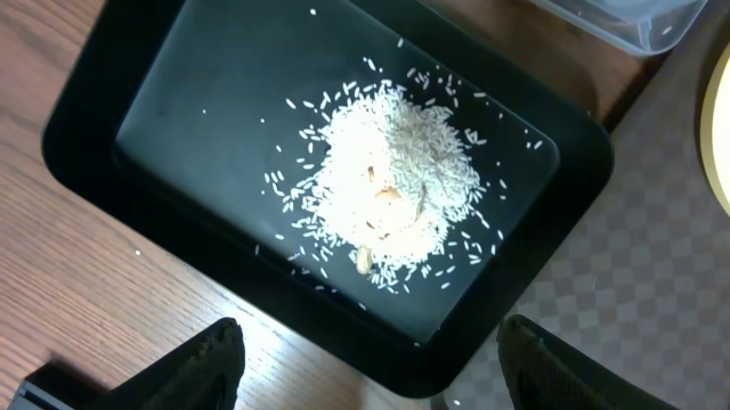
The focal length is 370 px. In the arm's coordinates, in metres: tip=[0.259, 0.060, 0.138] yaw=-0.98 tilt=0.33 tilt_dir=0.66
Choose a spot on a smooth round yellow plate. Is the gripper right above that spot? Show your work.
Smooth round yellow plate: at (711, 137)
Going straight down, the gripper lands at: (371, 231)
Gap right in the image: about 0.196 m
Gap up in the image: about 0.060 m
Image right, in the arm's axes = (cos(yaw), sin(yaw)) = (cos(-0.98), sin(-0.98)) = (0.557, -0.830)
Image up, in the arm's axes = (-sin(yaw), cos(yaw)) = (0.830, 0.557)
Move = gap right * image right + gap up * image up = 0.196 * (0.557, -0.830) + 0.060 * (0.830, 0.557) = (0.159, -0.129) m
Target = tip + move = (0.259, 0.060) + (0.159, -0.129) = (0.418, -0.069) m
Length of the move = sqrt(0.159^2 + (-0.129)^2) = 0.205 m
Lined up (within 0.02 m)? 0.205 >= 0.02, so no
